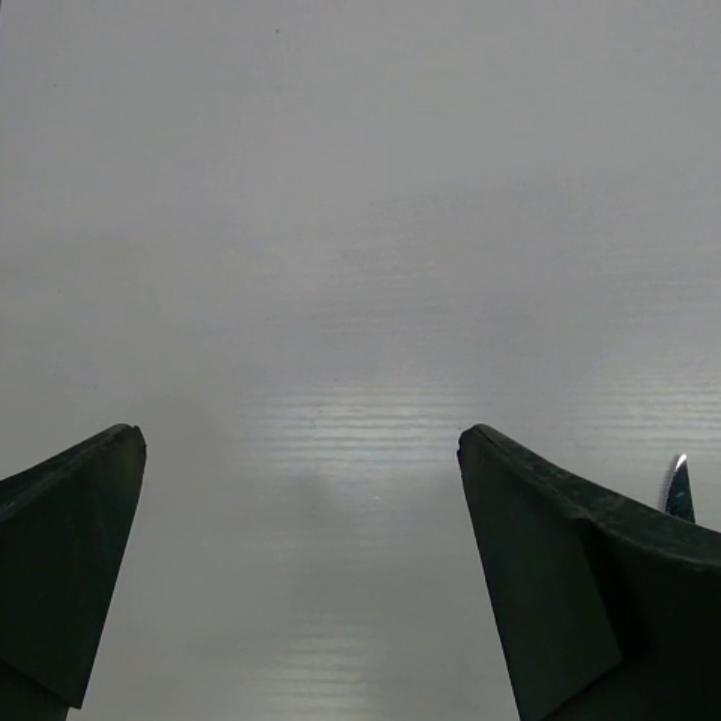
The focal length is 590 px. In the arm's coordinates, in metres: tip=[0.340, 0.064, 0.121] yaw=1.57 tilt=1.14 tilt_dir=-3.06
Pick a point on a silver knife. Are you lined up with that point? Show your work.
Silver knife: at (678, 487)
Going straight down, the gripper lands at: (354, 465)
Offset right in the picture ≈ 0.127 m
Offset up in the picture ≈ -0.012 m
Picture right, in the arm's axes = (cos(yaw), sin(yaw)) = (cos(1.57), sin(1.57)) = (0.001, 1.000)
Picture up, in the arm's axes = (-sin(yaw), cos(yaw)) = (-1.000, 0.001)
Move = offset right * picture right + offset up * picture up = 0.127 * (0.001, 1.000) + (-0.012) * (-1.000, 0.001) = (0.012, 0.127) m
Target = tip + move = (0.340, 0.064) + (0.012, 0.127) = (0.352, 0.191) m
Distance to move = sqrt(0.012^2 + 0.127^2) = 0.128 m
Lined up (within 0.02 m)? 0.128 >= 0.02, so no
